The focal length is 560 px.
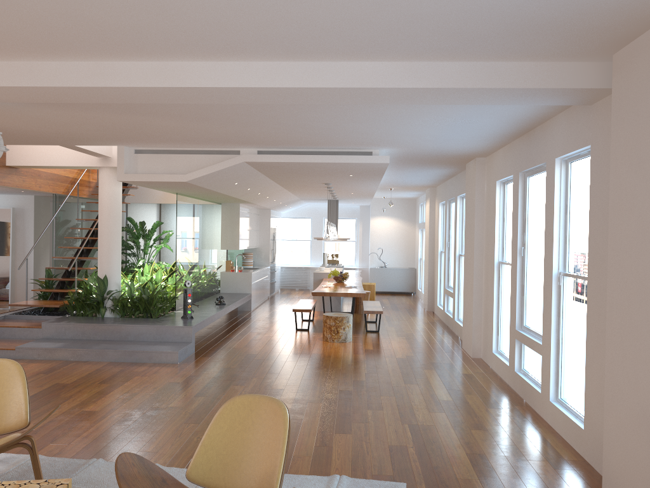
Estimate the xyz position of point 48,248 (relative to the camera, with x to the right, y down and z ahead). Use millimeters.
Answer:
(-6002, 103, 12222)

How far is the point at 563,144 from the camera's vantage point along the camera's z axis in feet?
15.5

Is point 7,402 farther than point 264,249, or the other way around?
point 264,249

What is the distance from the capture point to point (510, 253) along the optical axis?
670 cm

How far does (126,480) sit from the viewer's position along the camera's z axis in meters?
2.65

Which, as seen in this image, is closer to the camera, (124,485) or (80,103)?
(124,485)

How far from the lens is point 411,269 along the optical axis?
51.9ft

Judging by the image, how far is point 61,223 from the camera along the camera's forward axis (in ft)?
33.3

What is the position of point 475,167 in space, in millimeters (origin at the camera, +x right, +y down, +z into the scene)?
(2039, -1039, 7645)

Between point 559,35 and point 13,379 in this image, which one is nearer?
point 559,35

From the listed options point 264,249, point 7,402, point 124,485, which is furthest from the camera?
point 264,249

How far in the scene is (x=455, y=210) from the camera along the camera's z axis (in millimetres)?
9809

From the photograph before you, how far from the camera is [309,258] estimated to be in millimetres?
17050

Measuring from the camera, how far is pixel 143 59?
3.82 meters

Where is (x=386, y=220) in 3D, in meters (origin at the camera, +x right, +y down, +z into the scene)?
(1.77, -0.67, 16.27)

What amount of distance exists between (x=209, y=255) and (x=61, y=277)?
8.94 feet

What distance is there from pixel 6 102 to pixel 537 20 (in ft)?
12.8

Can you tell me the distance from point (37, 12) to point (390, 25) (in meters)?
1.91

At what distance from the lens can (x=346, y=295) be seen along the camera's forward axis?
9.10 m

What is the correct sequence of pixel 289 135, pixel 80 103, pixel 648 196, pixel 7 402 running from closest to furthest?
1. pixel 648 196
2. pixel 7 402
3. pixel 80 103
4. pixel 289 135

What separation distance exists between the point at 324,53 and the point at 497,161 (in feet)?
13.0

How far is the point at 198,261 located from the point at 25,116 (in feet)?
17.1

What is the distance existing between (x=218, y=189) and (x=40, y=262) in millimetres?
5769
